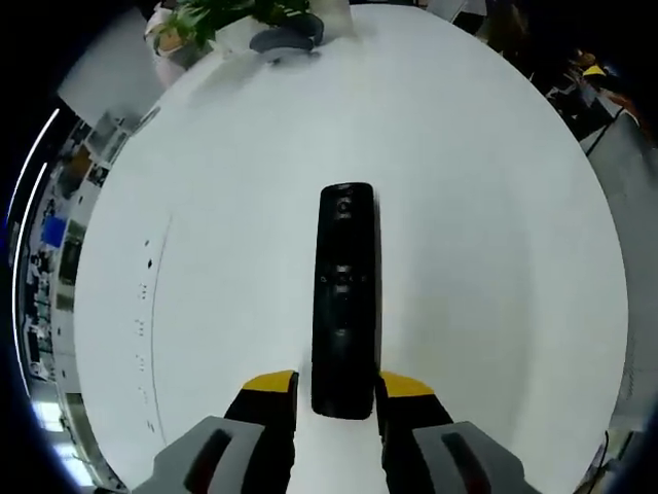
Q1. Which is nearest the camera out of pixel (x=357, y=418) and pixel (x=413, y=124)?
A1. Pixel (x=357, y=418)

Q2. Give me the depth of pixel (x=248, y=284).
A2. About 163 mm

Q3. Depth reading at pixel (x=169, y=186)?
A3. About 219 mm

Q4. Compute the depth of pixel (x=386, y=354) in camera coordinates.
A4. About 135 mm

Q5. please estimate depth for pixel (x=484, y=114)
A5. About 172 mm

Q6. If I drew a straight line from pixel (x=413, y=124) to pixel (x=248, y=284), how long would it be?
A6. About 216 mm

Q7. Measure pixel (x=247, y=312) to pixel (x=169, y=186), straight line.
A7. About 226 mm

